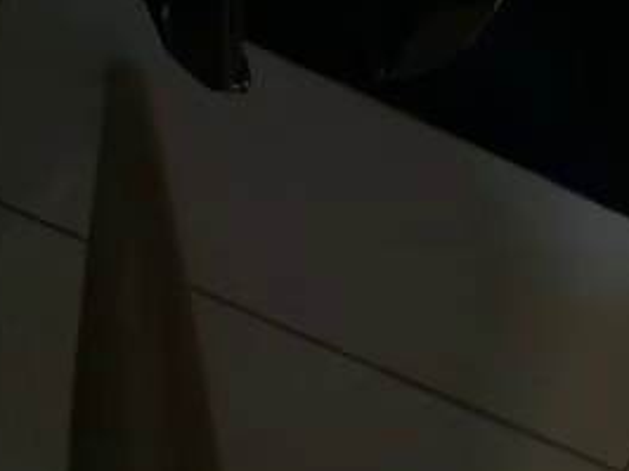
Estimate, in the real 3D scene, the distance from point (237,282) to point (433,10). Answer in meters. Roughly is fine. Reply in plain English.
Between point (237,282) and point (433,10), the distance is 0.56 m.
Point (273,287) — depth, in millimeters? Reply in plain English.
Looking through the camera, point (273,287) is about 645 mm away.
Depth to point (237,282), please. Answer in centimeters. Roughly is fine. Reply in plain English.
From where the picture was taken, point (237,282) is about 64 cm away.
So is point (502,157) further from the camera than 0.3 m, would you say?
Yes.
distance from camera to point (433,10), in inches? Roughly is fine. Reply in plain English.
The camera is separated from point (433,10) by 4 in.
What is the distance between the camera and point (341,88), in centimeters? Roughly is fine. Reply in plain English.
The range from the camera to point (341,88) is 61 cm.
